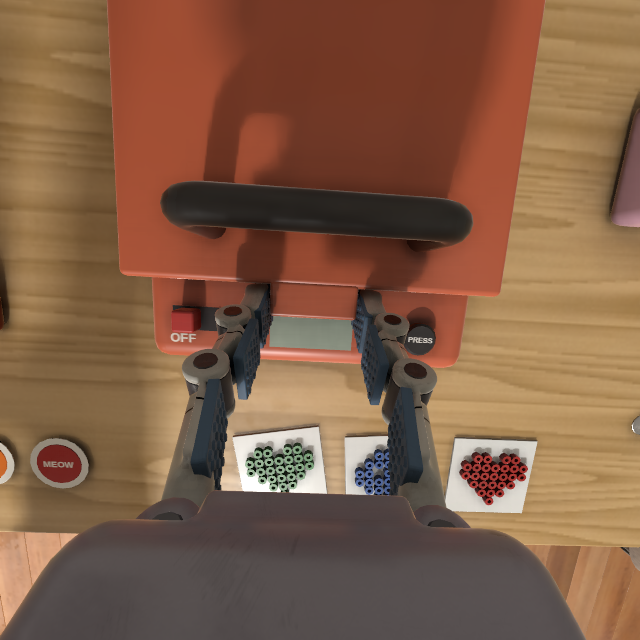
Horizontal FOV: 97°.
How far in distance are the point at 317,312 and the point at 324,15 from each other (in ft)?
0.423

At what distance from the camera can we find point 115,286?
0.760 ft

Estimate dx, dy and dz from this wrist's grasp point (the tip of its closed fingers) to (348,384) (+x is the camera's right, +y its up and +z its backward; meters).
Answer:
(0.029, -0.057, -0.113)

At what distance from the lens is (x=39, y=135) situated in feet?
0.689

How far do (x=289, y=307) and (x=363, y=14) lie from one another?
131mm

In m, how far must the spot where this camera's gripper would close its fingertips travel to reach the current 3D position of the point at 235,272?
0.045

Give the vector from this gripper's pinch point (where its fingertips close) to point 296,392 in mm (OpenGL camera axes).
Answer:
(-18, -64, -113)

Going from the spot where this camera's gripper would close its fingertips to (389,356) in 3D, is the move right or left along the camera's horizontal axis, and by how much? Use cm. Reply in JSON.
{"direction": "right", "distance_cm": 3.0}

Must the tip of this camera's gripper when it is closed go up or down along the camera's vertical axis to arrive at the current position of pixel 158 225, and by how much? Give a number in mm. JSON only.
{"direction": "up", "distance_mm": 45}

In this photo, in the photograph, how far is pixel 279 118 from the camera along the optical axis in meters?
0.127

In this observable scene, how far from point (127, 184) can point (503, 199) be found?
0.579ft

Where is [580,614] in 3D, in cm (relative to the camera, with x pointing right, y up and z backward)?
(122.8, -138.8, -132.7)

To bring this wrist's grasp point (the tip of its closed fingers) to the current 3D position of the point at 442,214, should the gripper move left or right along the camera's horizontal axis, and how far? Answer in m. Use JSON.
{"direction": "right", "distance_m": 0.043}

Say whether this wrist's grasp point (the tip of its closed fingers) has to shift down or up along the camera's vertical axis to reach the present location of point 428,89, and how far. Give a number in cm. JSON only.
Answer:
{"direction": "up", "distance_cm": 10.5}

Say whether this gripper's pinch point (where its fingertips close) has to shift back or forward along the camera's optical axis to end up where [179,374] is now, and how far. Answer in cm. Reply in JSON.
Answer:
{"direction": "forward", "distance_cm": 10.7}

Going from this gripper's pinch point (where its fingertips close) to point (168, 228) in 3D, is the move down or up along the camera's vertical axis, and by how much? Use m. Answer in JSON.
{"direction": "up", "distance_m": 0.044}

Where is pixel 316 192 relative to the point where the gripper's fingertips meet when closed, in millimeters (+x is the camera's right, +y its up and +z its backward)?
(2, 41, 51)

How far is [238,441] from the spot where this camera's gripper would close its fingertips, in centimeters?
17.5

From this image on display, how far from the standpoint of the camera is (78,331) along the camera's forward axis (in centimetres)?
23.7

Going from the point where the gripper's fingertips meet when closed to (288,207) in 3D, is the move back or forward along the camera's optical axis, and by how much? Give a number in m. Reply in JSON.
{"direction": "back", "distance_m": 0.052}
